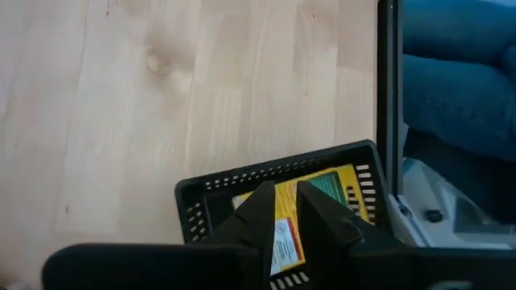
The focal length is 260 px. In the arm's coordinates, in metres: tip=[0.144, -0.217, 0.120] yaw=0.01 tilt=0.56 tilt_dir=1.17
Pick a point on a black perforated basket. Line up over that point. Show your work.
Black perforated basket: at (234, 180)
Where the gripper would land: (240, 191)
Error right in the picture ~ -0.009 m
Error up in the picture ~ 0.008 m
Picture right, in the arm's axes = (cos(yaw), sin(yaw)) = (cos(0.01), sin(0.01)) = (1.000, 0.010)
Picture up, in the arm's axes = (-sin(yaw), cos(yaw)) = (-0.010, 1.000)
Move = error right * picture right + error up * picture up = -0.009 * (1.000, 0.010) + 0.008 * (-0.010, 1.000) = (-0.009, 0.008) m
Target = tip + move = (0.144, -0.217) + (-0.009, 0.008) = (0.135, -0.209) m
Distance to move = sqrt((-0.009)**2 + 0.008**2) = 0.012 m
Lined up before the move (within 0.02 m)? 0.012 < 0.02, so yes
